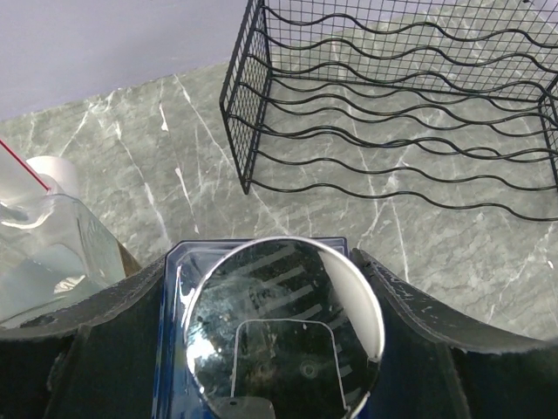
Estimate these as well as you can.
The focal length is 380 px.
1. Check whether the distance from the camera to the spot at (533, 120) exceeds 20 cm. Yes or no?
Yes
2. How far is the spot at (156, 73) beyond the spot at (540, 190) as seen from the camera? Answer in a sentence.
The spot at (156, 73) is 10.4 cm farther back.
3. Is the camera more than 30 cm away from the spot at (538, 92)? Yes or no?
Yes
